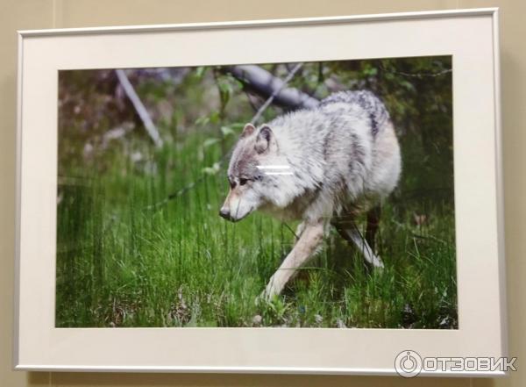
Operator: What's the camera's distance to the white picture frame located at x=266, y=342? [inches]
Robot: About 45.5 inches.
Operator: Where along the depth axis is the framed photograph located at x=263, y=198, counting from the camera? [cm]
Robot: About 116.7 centimeters.
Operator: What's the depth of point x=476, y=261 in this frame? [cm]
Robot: About 113.1 centimeters.
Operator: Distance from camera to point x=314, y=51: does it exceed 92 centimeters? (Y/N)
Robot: Y.
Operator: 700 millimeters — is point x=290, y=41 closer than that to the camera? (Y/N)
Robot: N.
